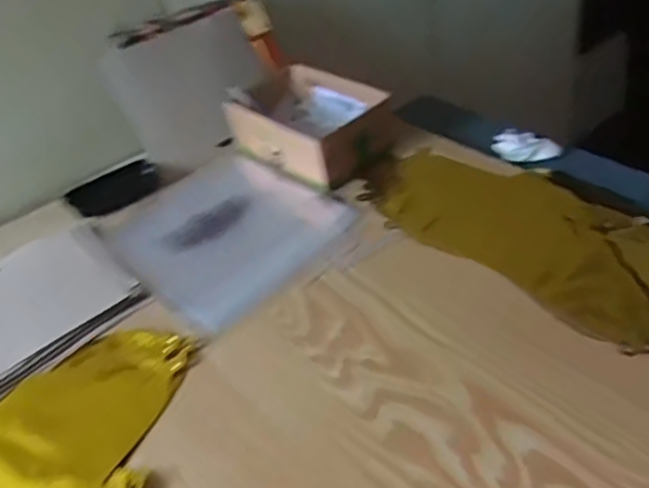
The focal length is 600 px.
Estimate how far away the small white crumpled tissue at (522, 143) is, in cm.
73.6
